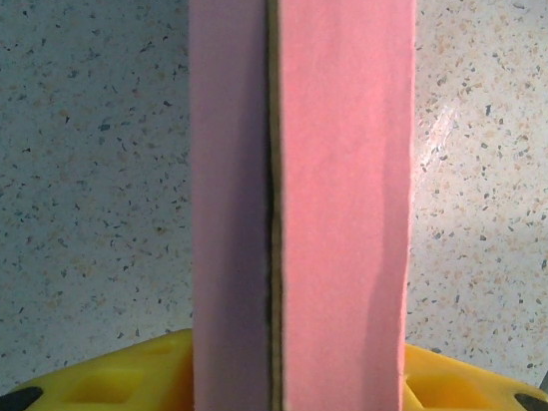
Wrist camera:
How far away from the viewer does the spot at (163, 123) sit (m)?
0.174 meters.
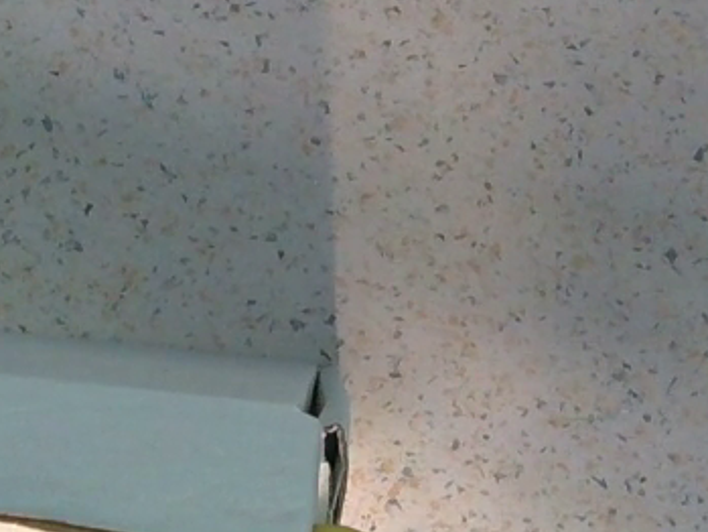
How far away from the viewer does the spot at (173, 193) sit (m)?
0.235 meters.
